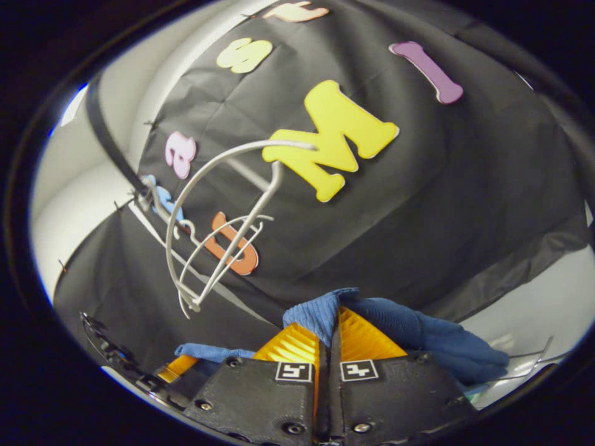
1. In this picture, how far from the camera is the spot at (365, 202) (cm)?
59.6 cm.
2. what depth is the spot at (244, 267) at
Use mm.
838 mm.
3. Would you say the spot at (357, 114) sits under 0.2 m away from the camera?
No.
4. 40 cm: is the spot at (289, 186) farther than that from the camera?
Yes.
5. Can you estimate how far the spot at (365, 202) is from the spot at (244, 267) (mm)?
590 mm.
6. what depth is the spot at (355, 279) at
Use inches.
29.0 in.
